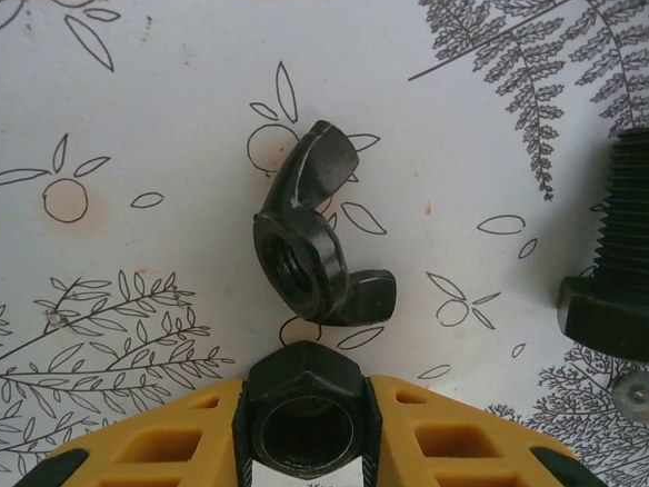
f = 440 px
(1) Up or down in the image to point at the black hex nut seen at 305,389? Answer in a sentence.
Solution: For the jaws to point directly at the black hex nut seen at 305,389, the camera frame direction is up.
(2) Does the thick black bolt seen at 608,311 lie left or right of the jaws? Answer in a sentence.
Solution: The thick black bolt seen at 608,311 lies to the gripper's right.
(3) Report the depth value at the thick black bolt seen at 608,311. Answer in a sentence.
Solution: Along the camera's viewing axis, the thick black bolt seen at 608,311 is 0.077 m out.
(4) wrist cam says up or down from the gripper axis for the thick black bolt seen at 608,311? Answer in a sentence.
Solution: For the fingers to point right at the thick black bolt seen at 608,311, the wrist-cam view says move up.
